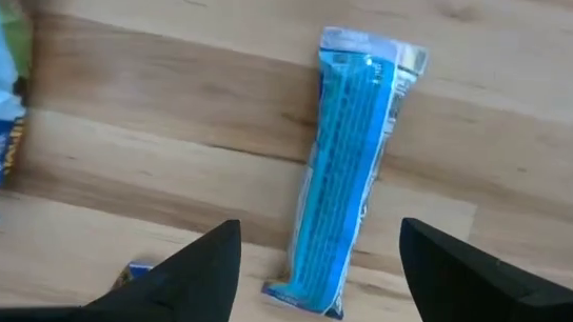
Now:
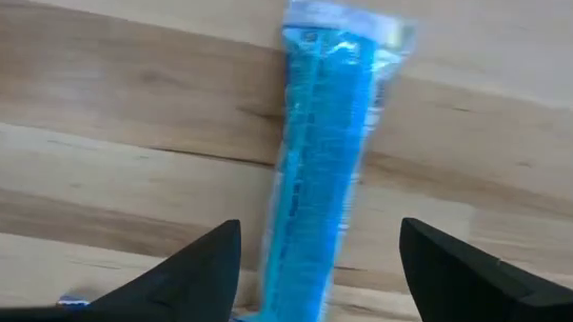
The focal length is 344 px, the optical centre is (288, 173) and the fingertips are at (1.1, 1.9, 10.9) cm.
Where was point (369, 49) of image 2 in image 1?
[389, 70]
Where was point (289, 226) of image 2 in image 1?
[316, 213]
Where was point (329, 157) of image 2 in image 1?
[351, 157]
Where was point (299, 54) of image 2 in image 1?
[331, 73]
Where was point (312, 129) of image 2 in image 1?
[338, 134]
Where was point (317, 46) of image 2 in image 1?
[346, 67]
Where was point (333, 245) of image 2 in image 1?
[352, 231]
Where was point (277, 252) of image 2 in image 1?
[306, 233]
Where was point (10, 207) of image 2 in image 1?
[92, 188]
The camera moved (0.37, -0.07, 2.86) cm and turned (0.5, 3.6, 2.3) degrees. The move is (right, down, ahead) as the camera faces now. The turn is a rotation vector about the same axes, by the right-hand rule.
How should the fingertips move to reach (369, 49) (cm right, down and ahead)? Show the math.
Same point in image 1: (389, 70)
Lens distortion: small
Corrected for the turn = (389, 70) rotated by (-0.5, -3.6, -2.3) degrees = (362, 71)
Parallax in y = 71 − 49 = 22 px
Pixels from centre = 71 − 173 = -102 px
Depth = (focal length × move down − pixels from centre × move ahead) ÷ parallax = (344 × (-0.07) − (-102) × 2.86) ÷ 22 = (-24.08 − (-291.72)) ÷ 22 = 267.64 ÷ 22 = 12.2 cm
Right of the camera = (x − centre x) × depth ÷ focal length = (369 − 288) × 12.2 ÷ 344 = 2.9 cm
Down from the camera = (y − centre y) × depth ÷ focal length = (49 − 173) × 12.2 ÷ 344 = -4.4 cm
Offset = (right, down, depth) − fingertips = (2.9, -4.4, 12.2) − (1.1, 1.9, 10.9) = (1.8, -6.3, 1.3) cm
If I closed now, would that point be between the fingertips? no
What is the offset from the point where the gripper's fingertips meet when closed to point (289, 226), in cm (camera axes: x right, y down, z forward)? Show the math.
Same point in image 1: (316, 213)
Lens distortion: small
Corrected for the turn = (316, 213) rotated by (-0.5, -3.6, -2.3) degrees = (296, 215)
Parallax in y = 215 − 226 = -11 px
Pixels from centre = 215 − 173 = 42 px
Depth = (focal length × move down − pixels from centre × move ahead) ÷ parallax = (344 × (-0.07) − 42 × 2.86) ÷ (-11) = (-24.08 − 120.12) ÷ (-11) = -144.2 ÷ (-11) = 13.1 cm
Right of the camera = (x − centre x) × depth ÷ focal length = (289 − 288) × 13.1 ÷ 344 = 0.0 cm
Down from the camera = (y − centre y) × depth ÷ focal length = (226 − 173) × 13.1 ÷ 344 = 2.0 cm
Offset = (right, down, depth) − fingertips = (0.0, 2.0, 13.1) − (1.1, 1.9, 10.9) = (-1.1, 0.1, 2.2) cm
If I closed now, would that point be between the fingertips? no
